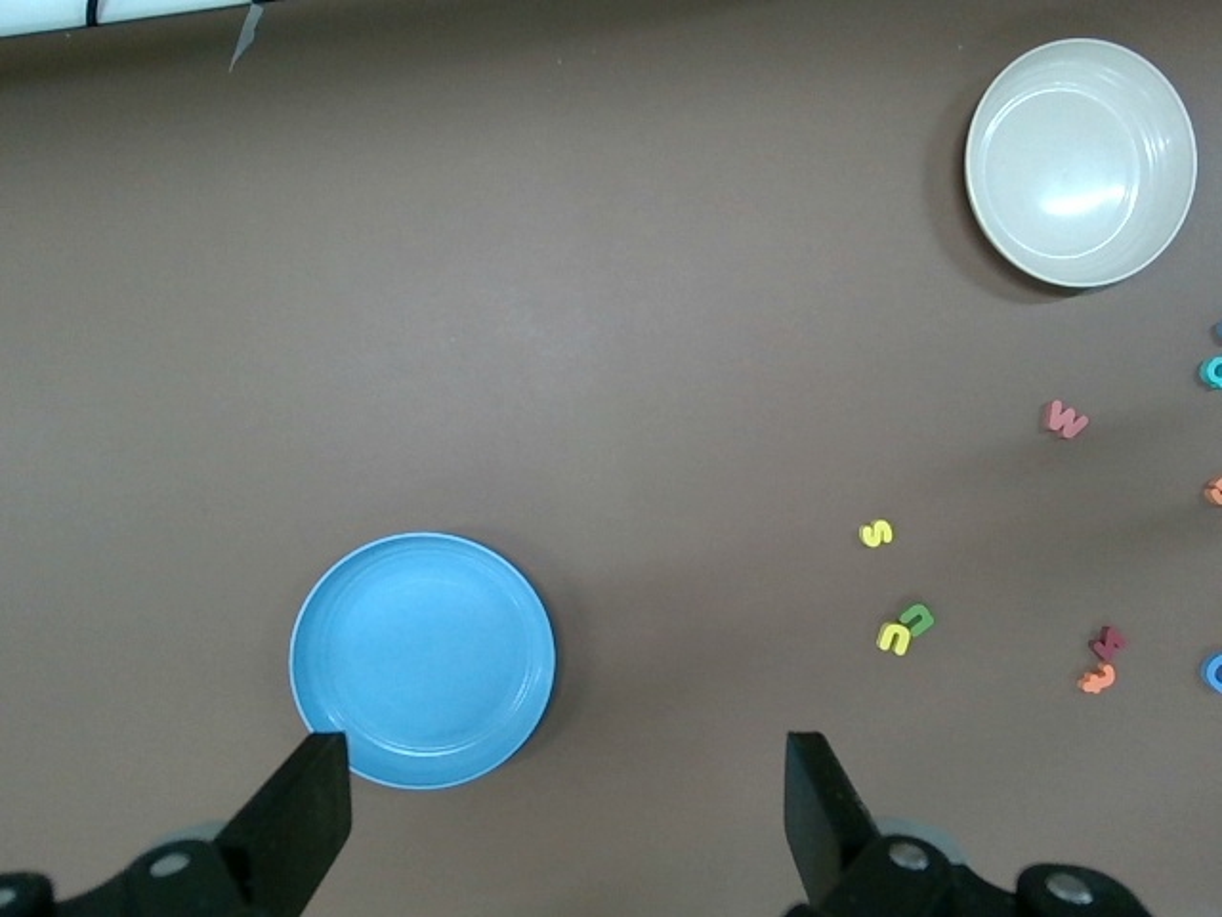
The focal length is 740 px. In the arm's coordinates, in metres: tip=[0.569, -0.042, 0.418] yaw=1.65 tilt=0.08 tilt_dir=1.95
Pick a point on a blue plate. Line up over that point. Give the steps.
Blue plate: at (422, 660)
Spot straight below the gripper: (564, 511)
Offset right in the picture ≈ -0.113 m
Offset up in the picture ≈ -0.113 m
Picture right, in the arm's axes = (cos(yaw), sin(yaw)) = (cos(1.65), sin(1.65)) = (-0.079, 0.997)
Picture up, in the arm's axes = (-sin(yaw), cos(yaw)) = (-0.997, -0.079)
Move = offset right × picture right + offset up × picture up = -0.113 × (-0.079, 0.997) + (-0.113) × (-0.997, -0.079) = (0.122, -0.104) m
Target = tip + move = (0.569, -0.042) + (0.122, -0.104) = (0.691, -0.146) m
Length of the move = √(0.122² + (-0.104)²) = 0.160 m
Lined up to begin with (within 0.02 m)? 0.160 ≥ 0.02, so no
